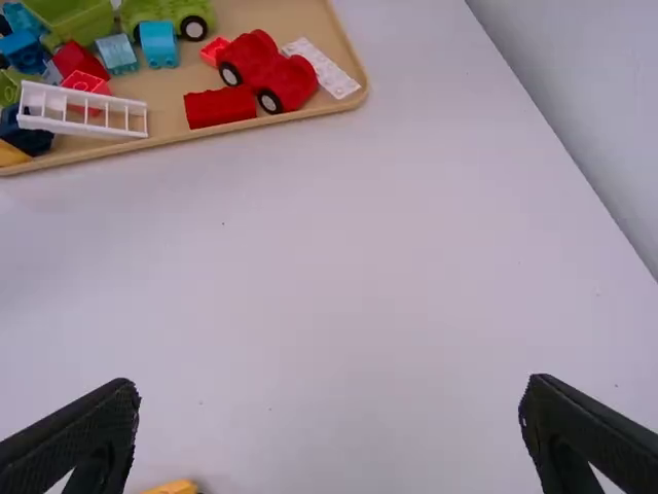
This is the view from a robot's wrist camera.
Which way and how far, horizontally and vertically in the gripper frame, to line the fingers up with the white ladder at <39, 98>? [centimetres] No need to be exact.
25 to the left; 4 up
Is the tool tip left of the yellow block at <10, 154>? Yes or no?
no
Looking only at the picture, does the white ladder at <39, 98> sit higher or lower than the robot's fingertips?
higher
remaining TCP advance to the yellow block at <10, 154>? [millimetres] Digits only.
267
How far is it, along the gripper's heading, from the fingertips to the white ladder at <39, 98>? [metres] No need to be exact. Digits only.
0.29
